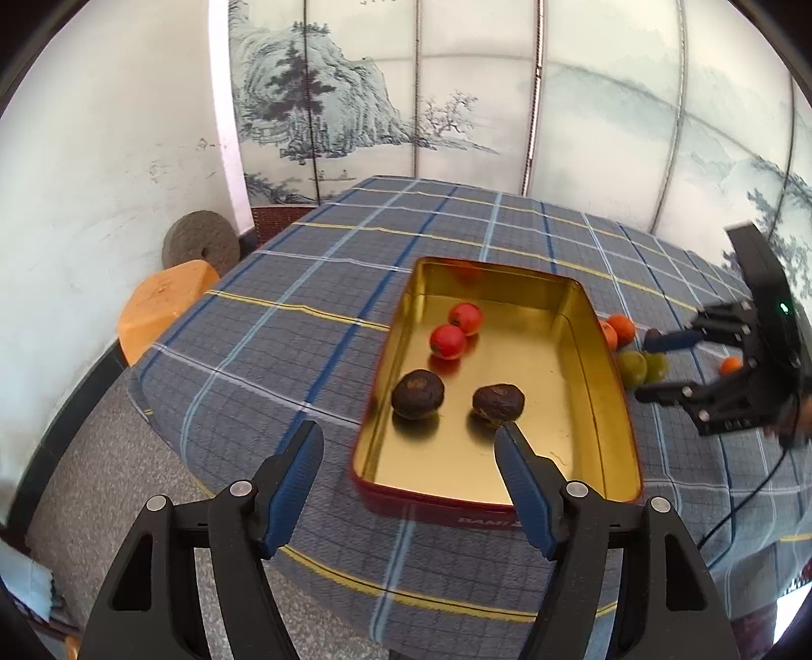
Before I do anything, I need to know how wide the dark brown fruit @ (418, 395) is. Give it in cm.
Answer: approximately 3.3 cm
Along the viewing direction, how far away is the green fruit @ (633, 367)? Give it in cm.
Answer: approximately 22.9 cm
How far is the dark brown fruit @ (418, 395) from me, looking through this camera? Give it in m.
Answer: approximately 0.214 m
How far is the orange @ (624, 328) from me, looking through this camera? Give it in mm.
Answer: approximately 267 mm
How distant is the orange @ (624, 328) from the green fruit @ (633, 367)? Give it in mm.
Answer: approximately 57 mm
